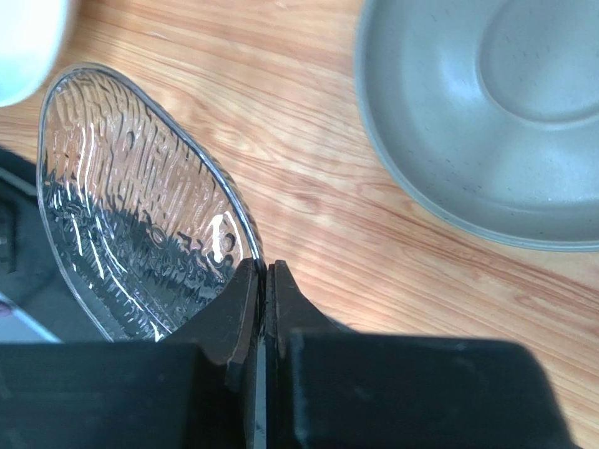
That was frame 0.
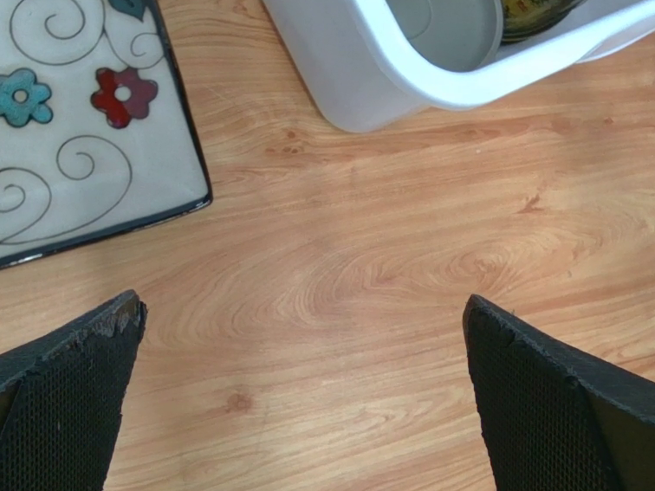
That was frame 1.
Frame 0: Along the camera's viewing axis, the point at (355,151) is 0.195 m out.
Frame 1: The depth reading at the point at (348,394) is 0.374 m.
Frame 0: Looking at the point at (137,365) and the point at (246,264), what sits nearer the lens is the point at (137,365).
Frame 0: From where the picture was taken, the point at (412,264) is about 0.198 m away.
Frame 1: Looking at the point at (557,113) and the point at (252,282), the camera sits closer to the point at (252,282).
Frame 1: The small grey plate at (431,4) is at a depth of 0.379 m.
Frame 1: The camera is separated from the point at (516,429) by 0.113 m.
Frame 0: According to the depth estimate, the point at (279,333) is 0.081 m from the camera.
